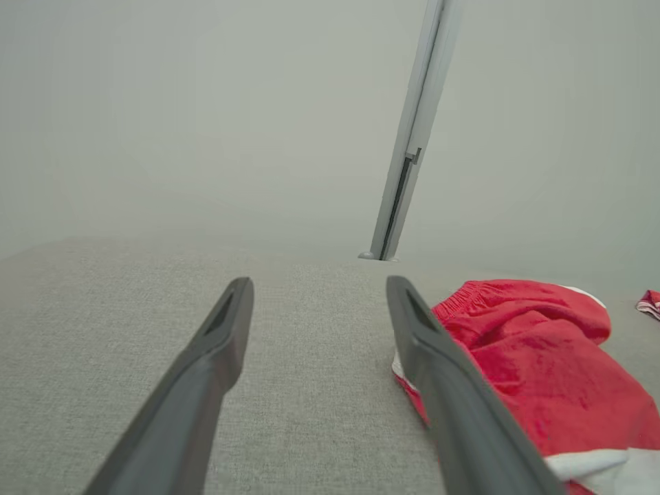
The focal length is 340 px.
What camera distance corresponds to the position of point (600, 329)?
0.966 ft

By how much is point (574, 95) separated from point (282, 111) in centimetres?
62.6

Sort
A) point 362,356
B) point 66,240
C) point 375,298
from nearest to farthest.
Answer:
point 362,356 → point 375,298 → point 66,240

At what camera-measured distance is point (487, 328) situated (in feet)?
0.908

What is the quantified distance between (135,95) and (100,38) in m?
0.112

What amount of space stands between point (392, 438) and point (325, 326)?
12.5cm

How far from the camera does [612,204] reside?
83.0 cm

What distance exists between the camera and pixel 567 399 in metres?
0.231

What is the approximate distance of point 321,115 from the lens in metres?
0.732

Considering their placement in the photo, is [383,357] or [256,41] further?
[256,41]

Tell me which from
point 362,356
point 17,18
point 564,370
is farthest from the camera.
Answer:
point 17,18

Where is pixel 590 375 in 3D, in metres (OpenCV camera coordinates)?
(0.187, 0.092, 0.233)

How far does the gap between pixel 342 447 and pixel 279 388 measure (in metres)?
0.065

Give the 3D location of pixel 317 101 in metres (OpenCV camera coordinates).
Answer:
(-0.025, -0.306, 0.721)

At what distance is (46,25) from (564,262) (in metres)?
1.292

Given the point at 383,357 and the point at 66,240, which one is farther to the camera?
the point at 66,240

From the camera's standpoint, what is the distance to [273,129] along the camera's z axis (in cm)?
73.9

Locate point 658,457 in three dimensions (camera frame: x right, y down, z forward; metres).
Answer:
(0.225, 0.144, 0.212)

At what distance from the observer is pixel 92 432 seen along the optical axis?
20.3cm

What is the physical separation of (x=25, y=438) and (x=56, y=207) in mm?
775

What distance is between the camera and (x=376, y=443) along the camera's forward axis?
0.225 metres

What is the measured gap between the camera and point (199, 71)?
2.246 feet

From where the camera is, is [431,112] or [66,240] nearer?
[66,240]
